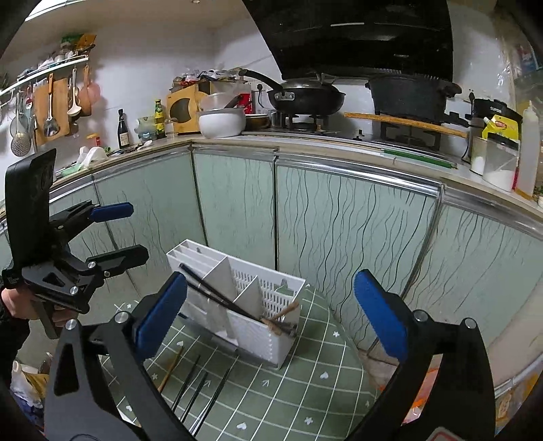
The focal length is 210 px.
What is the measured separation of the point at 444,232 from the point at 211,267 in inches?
18.83

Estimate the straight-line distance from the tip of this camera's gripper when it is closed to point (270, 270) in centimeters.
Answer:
18.6

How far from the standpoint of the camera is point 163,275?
2.918 feet

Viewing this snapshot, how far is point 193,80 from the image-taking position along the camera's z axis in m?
0.92

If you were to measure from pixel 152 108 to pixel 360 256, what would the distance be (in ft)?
4.61

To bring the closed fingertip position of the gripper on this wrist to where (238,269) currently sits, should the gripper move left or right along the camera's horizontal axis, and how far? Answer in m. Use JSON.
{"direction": "left", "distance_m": 0.055}

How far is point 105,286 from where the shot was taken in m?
0.64

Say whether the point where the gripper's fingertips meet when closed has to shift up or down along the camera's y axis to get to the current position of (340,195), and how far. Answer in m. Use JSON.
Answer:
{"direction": "up", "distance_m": 0.090}

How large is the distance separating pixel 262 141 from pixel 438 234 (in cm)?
53.6

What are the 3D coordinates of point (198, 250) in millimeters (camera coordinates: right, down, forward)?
(-131, 61, 365)

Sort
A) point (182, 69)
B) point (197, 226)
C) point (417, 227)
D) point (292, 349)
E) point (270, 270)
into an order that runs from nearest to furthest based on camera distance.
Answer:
point (270, 270) → point (292, 349) → point (417, 227) → point (197, 226) → point (182, 69)

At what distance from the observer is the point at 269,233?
72.0 centimetres

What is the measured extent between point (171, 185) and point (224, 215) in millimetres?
271

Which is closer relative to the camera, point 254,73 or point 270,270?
point 270,270

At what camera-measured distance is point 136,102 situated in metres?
0.96

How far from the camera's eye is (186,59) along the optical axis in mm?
1090

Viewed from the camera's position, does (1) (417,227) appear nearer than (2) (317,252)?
Yes

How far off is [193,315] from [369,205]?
45.7 centimetres

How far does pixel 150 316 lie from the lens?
0.225 ft

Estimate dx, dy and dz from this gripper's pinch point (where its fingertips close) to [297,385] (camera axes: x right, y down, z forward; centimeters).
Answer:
(4.8, 26.6, 15.2)

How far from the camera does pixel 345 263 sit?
0.56 m

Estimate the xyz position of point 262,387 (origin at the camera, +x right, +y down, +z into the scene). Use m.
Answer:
(-0.013, 0.303, 0.279)

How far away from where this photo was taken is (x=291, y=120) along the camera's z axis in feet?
2.50

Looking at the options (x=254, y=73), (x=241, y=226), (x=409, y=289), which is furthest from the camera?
(x=241, y=226)

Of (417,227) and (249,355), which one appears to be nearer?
(249,355)

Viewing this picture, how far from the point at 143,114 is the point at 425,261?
1541mm

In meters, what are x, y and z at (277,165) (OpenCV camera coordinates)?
(0.022, -0.149, 0.592)
